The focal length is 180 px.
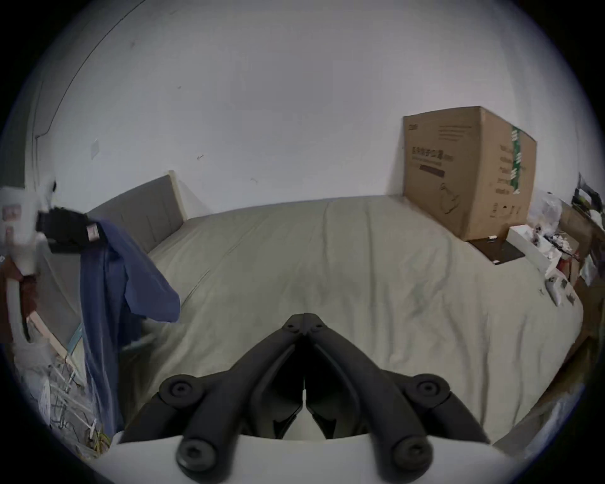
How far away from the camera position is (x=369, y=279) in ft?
1.374

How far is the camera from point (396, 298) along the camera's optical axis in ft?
1.157

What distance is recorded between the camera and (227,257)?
59.4cm

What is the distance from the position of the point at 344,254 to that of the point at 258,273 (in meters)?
0.259

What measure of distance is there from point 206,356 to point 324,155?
102.0 centimetres

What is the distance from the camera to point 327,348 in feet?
0.237

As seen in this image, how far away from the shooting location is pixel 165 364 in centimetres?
24.6

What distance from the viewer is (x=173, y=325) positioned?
1.112 feet

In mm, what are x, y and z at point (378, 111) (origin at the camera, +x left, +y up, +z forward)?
(-427, 739, 772)

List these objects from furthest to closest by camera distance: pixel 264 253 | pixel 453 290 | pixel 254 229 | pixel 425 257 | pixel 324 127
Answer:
pixel 324 127
pixel 254 229
pixel 264 253
pixel 425 257
pixel 453 290

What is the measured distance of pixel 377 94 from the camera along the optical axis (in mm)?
716

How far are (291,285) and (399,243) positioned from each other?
37.5 centimetres

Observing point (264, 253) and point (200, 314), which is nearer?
point (200, 314)

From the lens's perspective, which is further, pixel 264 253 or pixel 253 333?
pixel 264 253

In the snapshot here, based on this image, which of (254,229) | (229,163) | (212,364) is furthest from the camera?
(229,163)

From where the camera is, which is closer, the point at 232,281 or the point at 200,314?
the point at 200,314

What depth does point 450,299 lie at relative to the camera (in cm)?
30.9

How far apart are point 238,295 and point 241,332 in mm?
118

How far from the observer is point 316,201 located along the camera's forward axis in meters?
0.998

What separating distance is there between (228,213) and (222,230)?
255mm

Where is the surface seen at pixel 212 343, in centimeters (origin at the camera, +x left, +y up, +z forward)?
(18.7, -21.1, 30.4)

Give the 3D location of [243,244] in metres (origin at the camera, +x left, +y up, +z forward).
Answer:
(0.228, -0.008, 0.662)

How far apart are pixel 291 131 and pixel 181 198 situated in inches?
34.40
